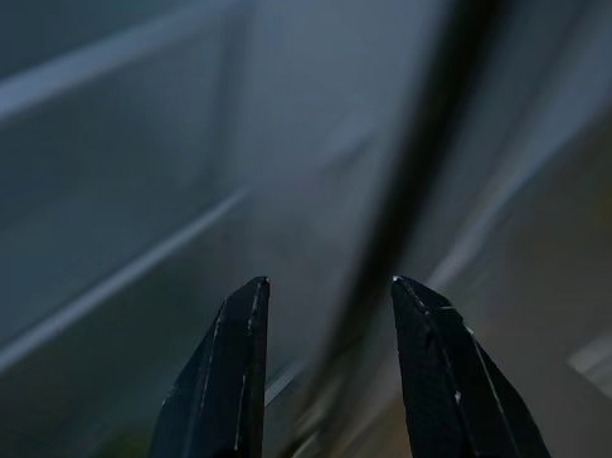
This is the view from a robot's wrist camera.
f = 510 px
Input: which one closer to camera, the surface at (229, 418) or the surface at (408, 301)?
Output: The surface at (229, 418).
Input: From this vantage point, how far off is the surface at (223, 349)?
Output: 3.2 inches.
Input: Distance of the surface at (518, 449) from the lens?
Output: 2.6 inches.
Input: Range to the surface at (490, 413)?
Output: 2.8 inches.
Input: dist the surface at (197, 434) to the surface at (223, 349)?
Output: 0.7 inches.
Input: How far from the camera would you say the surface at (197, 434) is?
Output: 2.6 inches.
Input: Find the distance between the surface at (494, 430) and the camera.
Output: 2.7 inches.
